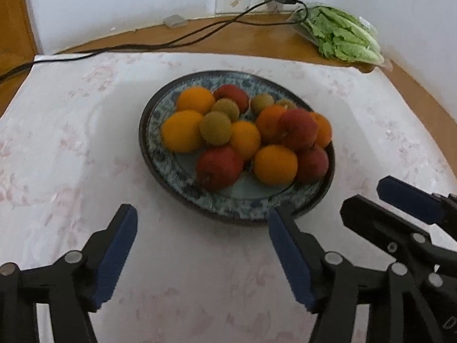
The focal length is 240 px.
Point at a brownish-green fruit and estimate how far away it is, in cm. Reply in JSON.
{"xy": [215, 128], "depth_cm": 16.7}
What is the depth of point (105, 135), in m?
0.208
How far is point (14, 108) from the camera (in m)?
0.218
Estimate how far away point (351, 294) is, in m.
0.052
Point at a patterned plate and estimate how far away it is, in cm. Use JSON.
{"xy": [247, 201], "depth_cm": 17.5}
